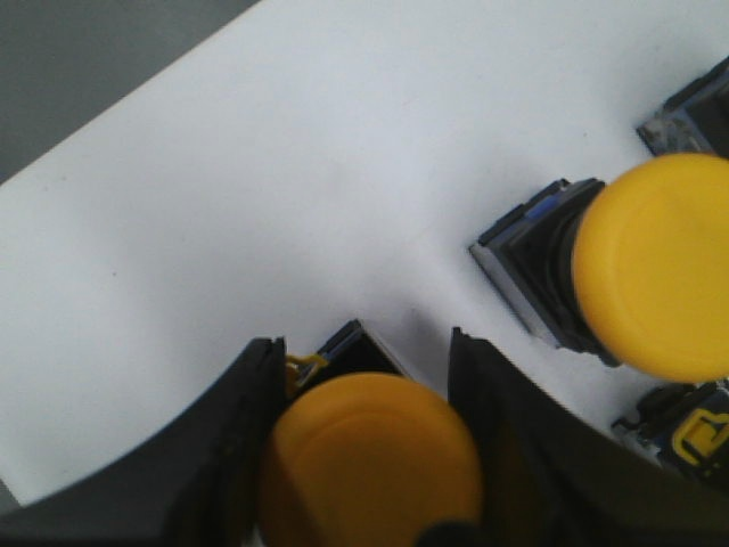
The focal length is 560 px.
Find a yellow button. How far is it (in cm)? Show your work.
Pixel: (652, 244)
Edge pixels: (650, 161), (650, 373)
Apparent size = 373 − 161 = 212 px
True size ≈ 3.5 cm
Depth = focal length × true size / apparent size = 560 × 3.5 / 212 = 9.2 cm
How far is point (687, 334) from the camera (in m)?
0.091
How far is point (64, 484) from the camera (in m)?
0.158
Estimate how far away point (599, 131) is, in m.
0.168
